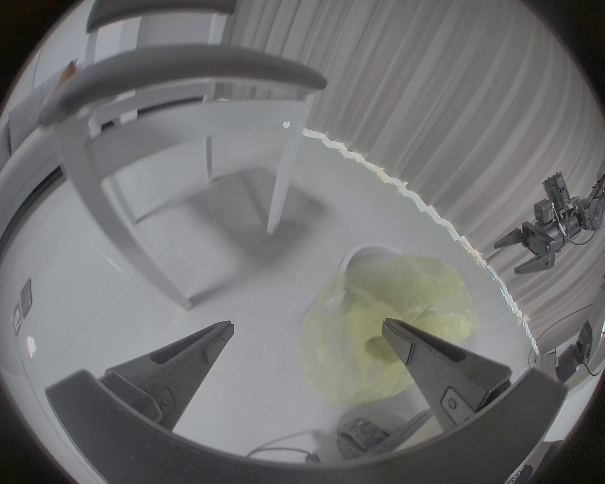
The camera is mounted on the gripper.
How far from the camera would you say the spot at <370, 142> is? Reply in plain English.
Approximately 1093 mm.
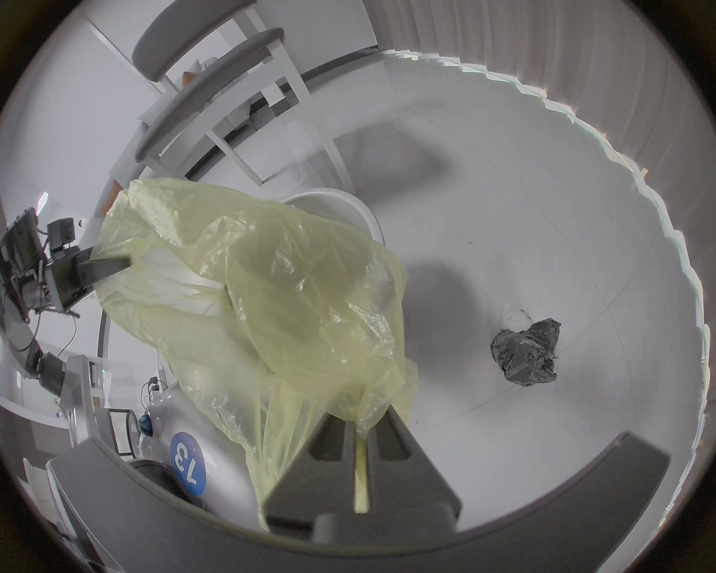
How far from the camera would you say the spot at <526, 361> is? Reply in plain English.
Approximately 167 mm.
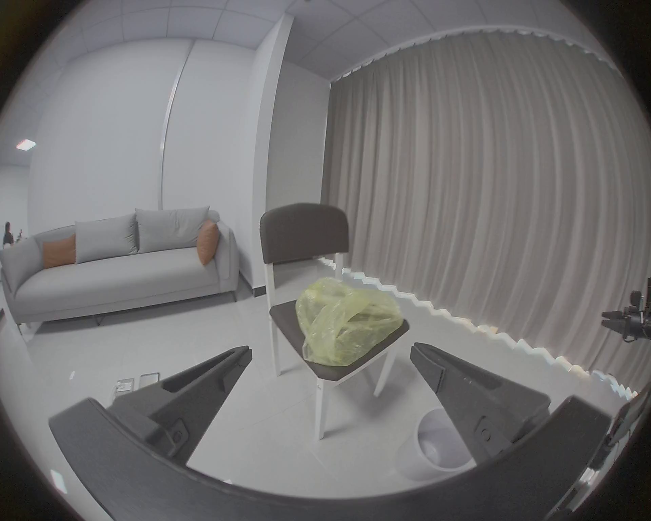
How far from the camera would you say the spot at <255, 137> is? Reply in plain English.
Approximately 1151 mm.
